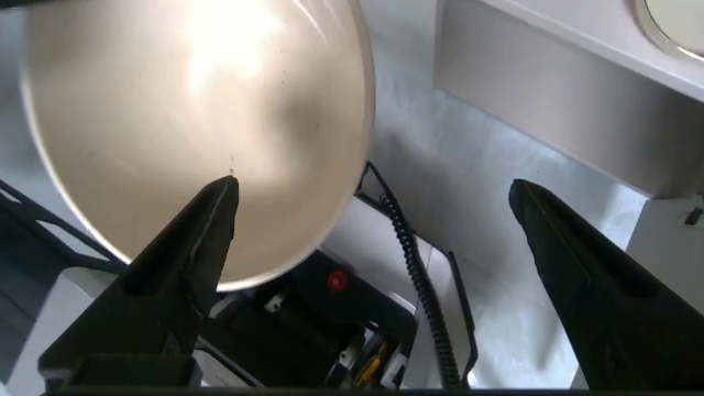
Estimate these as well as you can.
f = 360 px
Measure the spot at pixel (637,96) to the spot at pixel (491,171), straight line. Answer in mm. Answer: 241
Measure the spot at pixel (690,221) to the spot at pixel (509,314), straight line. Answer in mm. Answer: 326
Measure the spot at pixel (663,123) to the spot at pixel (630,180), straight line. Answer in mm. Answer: 92
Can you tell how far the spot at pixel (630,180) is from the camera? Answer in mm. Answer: 553
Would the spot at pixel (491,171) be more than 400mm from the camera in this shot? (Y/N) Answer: Y
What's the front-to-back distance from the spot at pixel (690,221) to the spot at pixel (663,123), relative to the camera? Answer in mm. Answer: 87
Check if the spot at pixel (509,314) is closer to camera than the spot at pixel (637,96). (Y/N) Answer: N
